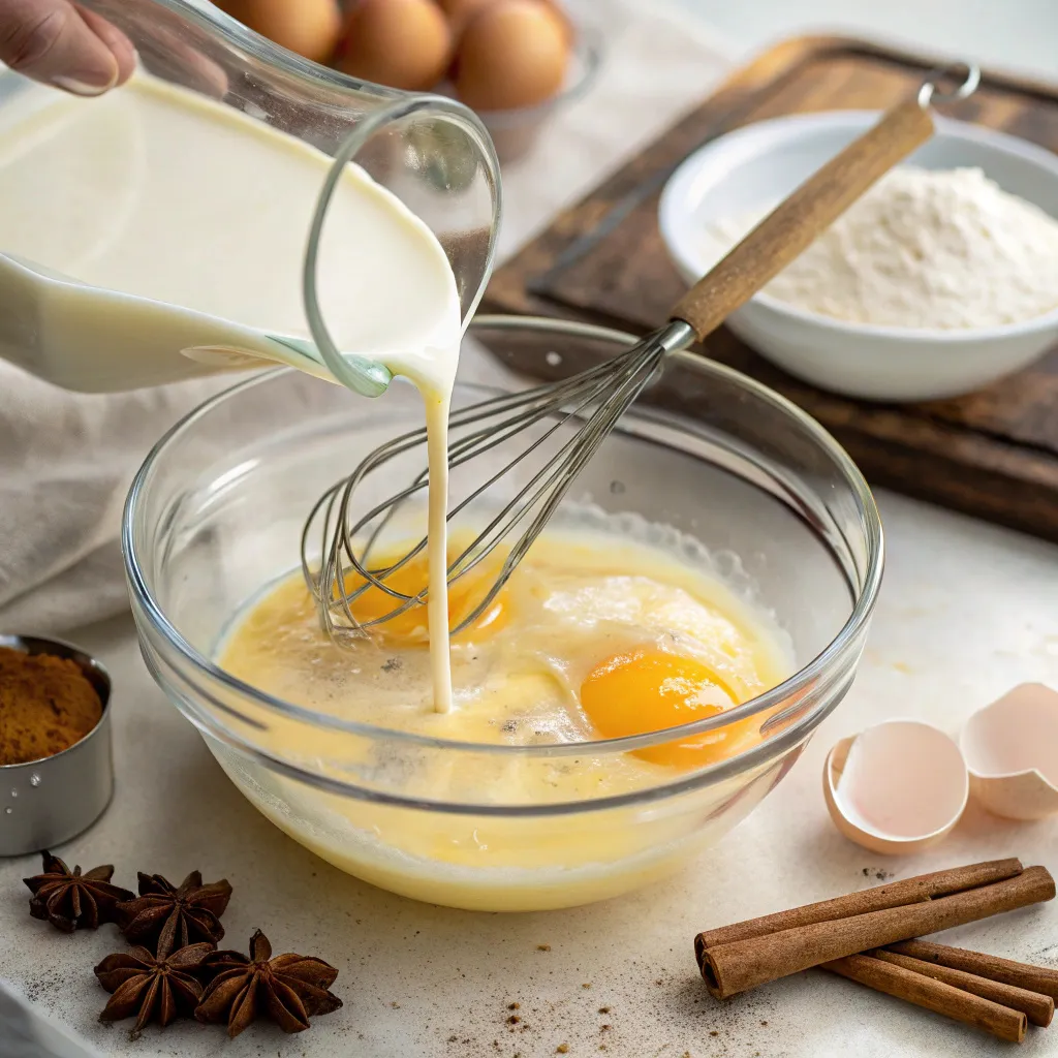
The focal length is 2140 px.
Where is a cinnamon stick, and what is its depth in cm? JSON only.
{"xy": [866, 900], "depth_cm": 57.0}
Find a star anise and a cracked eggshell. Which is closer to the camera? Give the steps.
Star anise: at (267, 988), depth ≈ 53.6 cm
Cracked eggshell: at (896, 786), depth ≈ 60.6 cm
Depths: 53.6 < 60.6
Closer to the camera: star anise
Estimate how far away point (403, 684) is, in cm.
59.1
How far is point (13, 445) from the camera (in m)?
0.652
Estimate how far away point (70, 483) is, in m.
0.656
